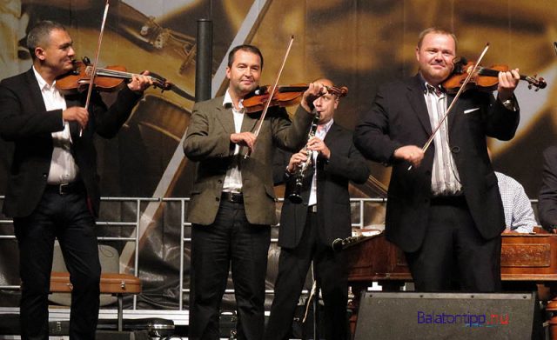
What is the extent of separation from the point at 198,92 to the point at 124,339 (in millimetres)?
1569

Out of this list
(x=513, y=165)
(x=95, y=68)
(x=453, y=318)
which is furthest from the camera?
(x=513, y=165)

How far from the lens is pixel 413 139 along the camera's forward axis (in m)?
8.26

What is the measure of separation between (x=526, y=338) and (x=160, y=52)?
7.51 m

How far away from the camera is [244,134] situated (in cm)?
893

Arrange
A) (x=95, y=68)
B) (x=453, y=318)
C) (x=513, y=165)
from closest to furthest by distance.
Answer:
(x=453, y=318)
(x=95, y=68)
(x=513, y=165)

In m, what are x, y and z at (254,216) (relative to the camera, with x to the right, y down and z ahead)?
(-0.12, 0.23, 9.14)

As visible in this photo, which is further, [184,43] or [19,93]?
[184,43]

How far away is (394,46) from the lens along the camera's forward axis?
1382 centimetres

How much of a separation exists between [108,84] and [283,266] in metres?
2.04

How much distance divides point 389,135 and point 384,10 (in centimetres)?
547

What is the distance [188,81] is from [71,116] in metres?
5.48

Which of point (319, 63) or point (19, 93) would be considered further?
point (319, 63)

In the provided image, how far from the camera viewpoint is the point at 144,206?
13881mm

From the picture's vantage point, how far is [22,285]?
9073 mm

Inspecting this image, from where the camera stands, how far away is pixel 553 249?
29.1 ft

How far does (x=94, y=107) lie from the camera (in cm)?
942

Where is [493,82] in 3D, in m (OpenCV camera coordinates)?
(0.94, -0.38, 7.95)

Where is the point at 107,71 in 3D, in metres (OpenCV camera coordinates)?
(-0.85, -0.49, 9.04)

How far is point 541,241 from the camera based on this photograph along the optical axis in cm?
887

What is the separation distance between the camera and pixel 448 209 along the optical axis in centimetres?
814

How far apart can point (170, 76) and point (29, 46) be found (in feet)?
15.7

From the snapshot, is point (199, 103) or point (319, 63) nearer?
point (199, 103)
